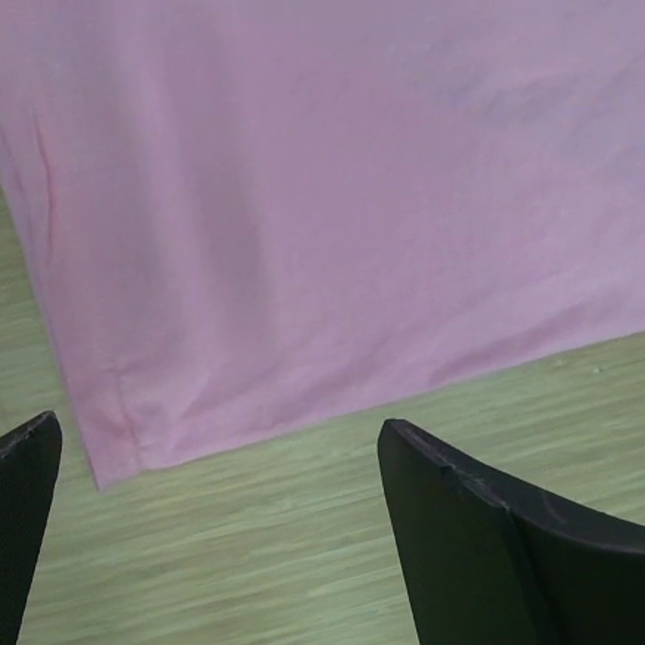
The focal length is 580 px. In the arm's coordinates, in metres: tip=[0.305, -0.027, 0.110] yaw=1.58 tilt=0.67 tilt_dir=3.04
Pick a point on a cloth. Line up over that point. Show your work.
Cloth: at (300, 213)
Spot straight below the gripper: (205, 352)
Gap right in the image ≈ 0.039 m
Gap up in the image ≈ 0.057 m
Image right, in the arm's axes = (cos(yaw), sin(yaw)) = (cos(1.58), sin(1.58)) = (-0.009, 1.000)
Image up, in the arm's axes = (-sin(yaw), cos(yaw)) = (-1.000, -0.009)
Move = gap right × image right + gap up × image up = 0.039 × (-0.009, 1.000) + 0.057 × (-1.000, -0.009) = (-0.057, 0.038) m
New position = tip + move = (0.305, -0.027) + (-0.057, 0.038) = (0.248, 0.011) m
Length of the move = √((-0.057)² + 0.038²) = 0.069 m
Lined up before moving (within 0.02 m)? 0.069 ≥ 0.02, so no
